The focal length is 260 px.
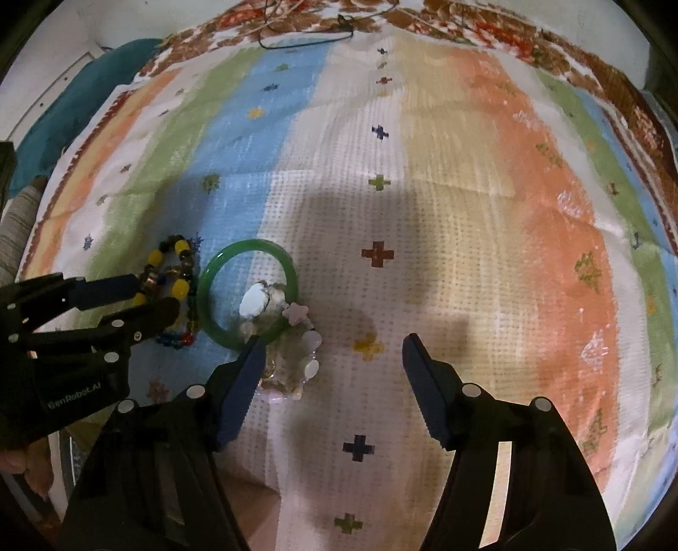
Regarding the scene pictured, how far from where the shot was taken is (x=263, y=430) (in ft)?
0.423

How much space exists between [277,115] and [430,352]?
0.259 meters

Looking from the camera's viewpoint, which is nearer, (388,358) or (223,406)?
(223,406)

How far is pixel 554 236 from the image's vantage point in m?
0.156

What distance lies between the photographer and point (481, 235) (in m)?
0.160

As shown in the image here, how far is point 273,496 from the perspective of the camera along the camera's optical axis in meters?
0.112

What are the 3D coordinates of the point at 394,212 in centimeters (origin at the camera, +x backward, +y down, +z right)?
(-17.0, -4.4, 3.8)

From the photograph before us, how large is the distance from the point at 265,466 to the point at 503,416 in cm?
13.1

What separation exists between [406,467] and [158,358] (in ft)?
0.584

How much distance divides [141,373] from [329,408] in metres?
0.145

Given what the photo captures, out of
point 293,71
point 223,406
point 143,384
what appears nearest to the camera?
point 223,406

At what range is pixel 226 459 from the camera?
124 millimetres

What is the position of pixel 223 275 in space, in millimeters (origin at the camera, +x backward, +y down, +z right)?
(-167, -1, -79)

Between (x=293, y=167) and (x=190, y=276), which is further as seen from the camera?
(x=293, y=167)

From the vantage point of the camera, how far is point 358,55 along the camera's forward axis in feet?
0.899

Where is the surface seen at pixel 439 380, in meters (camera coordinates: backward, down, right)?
(-0.081, 0.036, 0.035)

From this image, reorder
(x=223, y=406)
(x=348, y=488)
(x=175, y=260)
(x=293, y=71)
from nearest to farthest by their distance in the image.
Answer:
(x=223, y=406)
(x=348, y=488)
(x=175, y=260)
(x=293, y=71)

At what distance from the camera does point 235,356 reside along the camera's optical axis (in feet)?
0.483

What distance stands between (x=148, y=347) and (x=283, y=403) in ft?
0.378

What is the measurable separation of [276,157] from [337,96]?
0.114m

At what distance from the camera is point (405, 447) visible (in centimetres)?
11.6

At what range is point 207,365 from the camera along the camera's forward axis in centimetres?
14.6

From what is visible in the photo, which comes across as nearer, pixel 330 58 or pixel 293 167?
pixel 293 167
